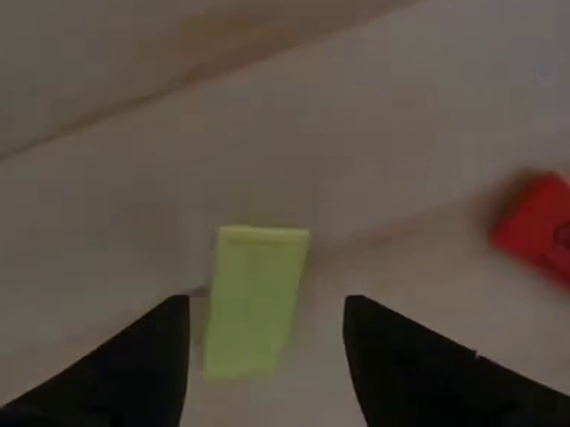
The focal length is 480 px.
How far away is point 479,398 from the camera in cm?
6.3

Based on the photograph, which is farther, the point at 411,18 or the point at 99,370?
the point at 411,18

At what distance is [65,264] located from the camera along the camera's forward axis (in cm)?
11.1

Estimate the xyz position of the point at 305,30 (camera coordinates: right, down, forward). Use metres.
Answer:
(0.004, -0.037, 0.100)

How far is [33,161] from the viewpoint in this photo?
0.099 metres

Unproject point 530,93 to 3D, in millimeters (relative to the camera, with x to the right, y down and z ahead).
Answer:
(56, -27, 118)

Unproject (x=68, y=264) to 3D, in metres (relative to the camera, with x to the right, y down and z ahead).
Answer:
(-0.053, 0.012, 0.111)

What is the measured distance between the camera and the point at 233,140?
0.107 metres

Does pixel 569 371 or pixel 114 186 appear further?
pixel 569 371

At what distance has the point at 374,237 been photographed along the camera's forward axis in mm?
127

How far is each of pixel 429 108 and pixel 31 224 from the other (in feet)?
0.313

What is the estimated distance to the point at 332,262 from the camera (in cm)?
12.8

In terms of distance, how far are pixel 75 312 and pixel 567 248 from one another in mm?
130

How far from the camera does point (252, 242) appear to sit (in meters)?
0.116

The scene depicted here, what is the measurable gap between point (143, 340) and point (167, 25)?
0.199 feet

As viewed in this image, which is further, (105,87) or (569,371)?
(569,371)

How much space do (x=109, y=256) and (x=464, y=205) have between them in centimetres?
9.1

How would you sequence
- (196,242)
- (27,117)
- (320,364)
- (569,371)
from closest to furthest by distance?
(27,117)
(196,242)
(320,364)
(569,371)

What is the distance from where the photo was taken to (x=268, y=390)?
144 mm

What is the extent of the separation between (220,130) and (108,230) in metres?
0.036

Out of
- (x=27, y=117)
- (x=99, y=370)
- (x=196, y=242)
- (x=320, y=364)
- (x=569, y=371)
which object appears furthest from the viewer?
(x=569, y=371)

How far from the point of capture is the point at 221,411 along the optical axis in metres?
0.144

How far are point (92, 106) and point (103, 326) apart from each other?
0.192 feet
